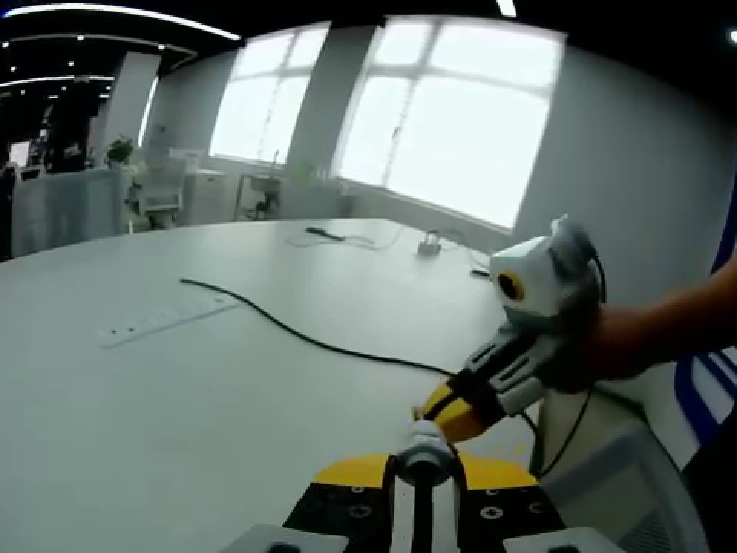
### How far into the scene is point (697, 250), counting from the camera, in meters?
I'd estimate 1.426 meters.

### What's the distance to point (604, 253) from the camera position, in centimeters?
Estimated at 188.2 centimeters.

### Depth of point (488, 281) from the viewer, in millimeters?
Close to 1299 millimeters.

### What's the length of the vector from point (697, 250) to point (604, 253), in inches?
I'd say 31.9 inches.

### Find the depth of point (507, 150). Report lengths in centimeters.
Maybe 224.3 centimeters.

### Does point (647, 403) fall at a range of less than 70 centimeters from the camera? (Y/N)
N

